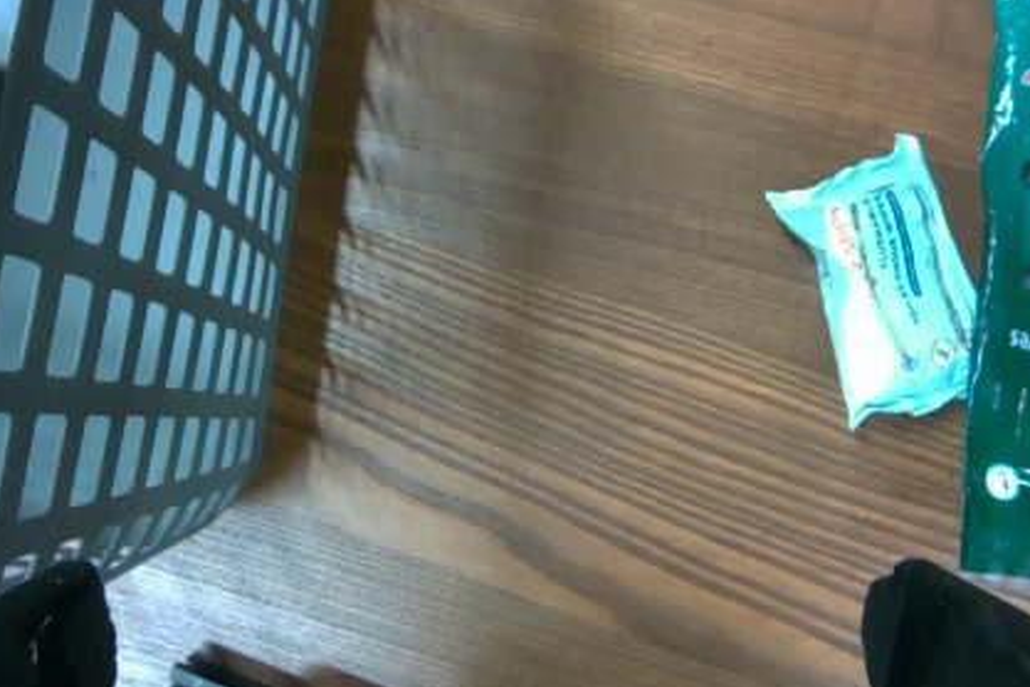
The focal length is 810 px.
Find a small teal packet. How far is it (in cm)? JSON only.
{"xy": [870, 223], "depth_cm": 36.2}
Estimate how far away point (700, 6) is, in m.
0.428
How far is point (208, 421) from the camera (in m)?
0.320
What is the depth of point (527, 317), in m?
0.412
